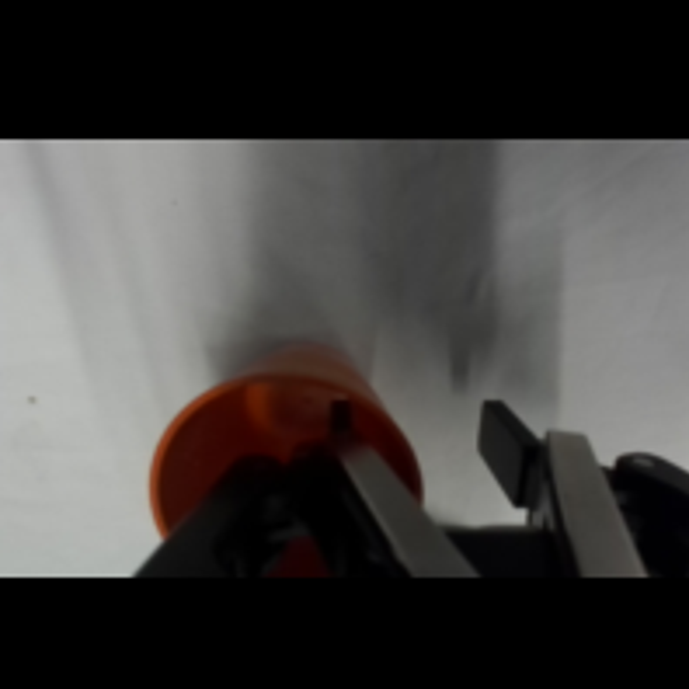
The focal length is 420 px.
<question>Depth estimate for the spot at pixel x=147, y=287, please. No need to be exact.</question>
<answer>0.19 metres</answer>
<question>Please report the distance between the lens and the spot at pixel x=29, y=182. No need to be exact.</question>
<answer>0.18 metres</answer>
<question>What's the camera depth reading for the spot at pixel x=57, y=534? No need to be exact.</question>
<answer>0.21 metres</answer>
